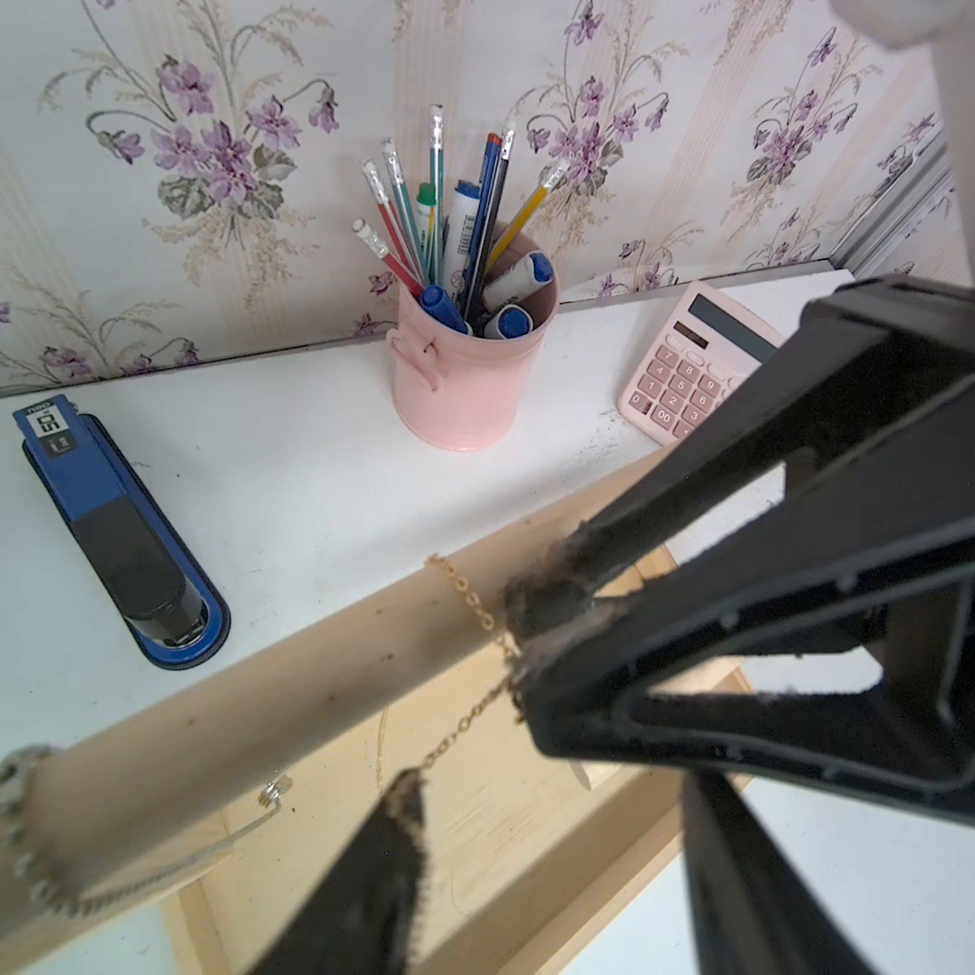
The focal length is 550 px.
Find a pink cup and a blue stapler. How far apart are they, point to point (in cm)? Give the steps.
Pink cup: pixel (461, 377), depth ≈ 31.9 cm
Blue stapler: pixel (163, 594), depth ≈ 25.0 cm
Gap across the image ≈ 16.2 cm
Depth gap = 31.9 − 25.0 = 6.9 cm
Total distance = √(gap across the image² + depth gap²) = √(16.2² + 6.9²) = 17.6 cm
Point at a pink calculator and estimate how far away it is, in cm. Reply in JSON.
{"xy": [716, 340], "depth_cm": 48.3}
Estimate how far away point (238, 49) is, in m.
0.257
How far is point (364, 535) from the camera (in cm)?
34.7
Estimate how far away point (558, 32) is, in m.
0.320
